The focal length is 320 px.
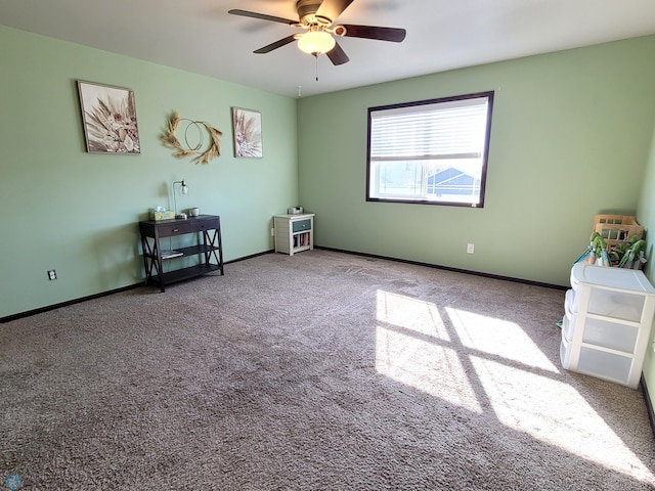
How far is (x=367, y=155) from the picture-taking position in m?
4.74

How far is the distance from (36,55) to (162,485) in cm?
357

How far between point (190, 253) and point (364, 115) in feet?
10.0

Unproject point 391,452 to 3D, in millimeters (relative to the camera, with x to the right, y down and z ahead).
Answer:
(301, 974, 1511)

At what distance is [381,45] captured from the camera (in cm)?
306

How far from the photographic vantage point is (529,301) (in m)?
3.25

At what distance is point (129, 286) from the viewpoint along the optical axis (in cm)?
370

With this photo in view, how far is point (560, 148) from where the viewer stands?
335 centimetres

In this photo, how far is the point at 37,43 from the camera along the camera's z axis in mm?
2812

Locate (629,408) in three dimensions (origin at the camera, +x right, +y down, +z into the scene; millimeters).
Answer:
(1671, 902, 1776)

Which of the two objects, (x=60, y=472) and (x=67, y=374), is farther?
(x=67, y=374)

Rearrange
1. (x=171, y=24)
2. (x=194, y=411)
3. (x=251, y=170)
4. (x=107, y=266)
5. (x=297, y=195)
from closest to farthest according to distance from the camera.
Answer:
(x=194, y=411)
(x=171, y=24)
(x=107, y=266)
(x=251, y=170)
(x=297, y=195)

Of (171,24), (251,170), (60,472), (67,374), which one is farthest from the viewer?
(251,170)

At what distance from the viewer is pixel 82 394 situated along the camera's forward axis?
1.92 metres

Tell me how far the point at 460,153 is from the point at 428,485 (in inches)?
141

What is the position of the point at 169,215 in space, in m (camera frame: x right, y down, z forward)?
(-1.87, -0.36, 3.79)

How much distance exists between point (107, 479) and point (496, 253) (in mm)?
4034

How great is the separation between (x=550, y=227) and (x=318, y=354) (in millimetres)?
2944

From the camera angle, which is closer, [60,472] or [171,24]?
[60,472]

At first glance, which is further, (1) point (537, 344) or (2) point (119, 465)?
(1) point (537, 344)

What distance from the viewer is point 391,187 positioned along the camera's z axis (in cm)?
469

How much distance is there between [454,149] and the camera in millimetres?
3998

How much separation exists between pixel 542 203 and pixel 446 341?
2135 mm
